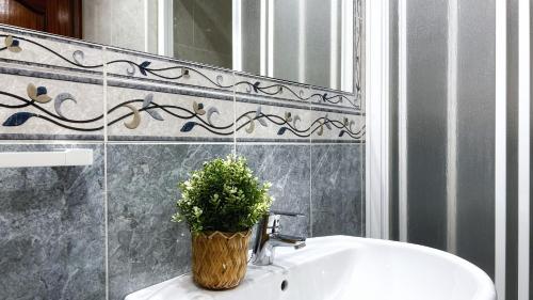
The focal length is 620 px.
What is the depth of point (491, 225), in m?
1.457
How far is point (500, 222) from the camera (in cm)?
143.6
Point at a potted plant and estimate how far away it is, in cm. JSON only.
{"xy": [222, 219], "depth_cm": 101.5}
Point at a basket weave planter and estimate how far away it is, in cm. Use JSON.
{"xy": [220, 258], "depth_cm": 101.4}
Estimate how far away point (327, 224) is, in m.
1.495
